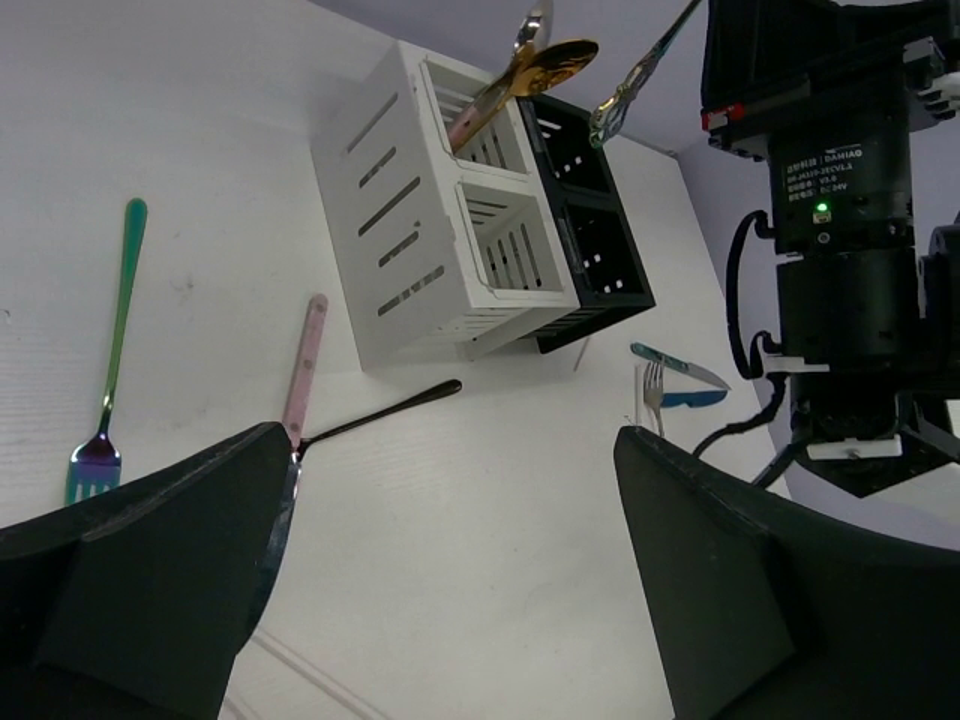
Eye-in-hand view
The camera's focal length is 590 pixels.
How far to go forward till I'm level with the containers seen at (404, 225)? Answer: 9.3 in
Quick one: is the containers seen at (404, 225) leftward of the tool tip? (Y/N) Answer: Y
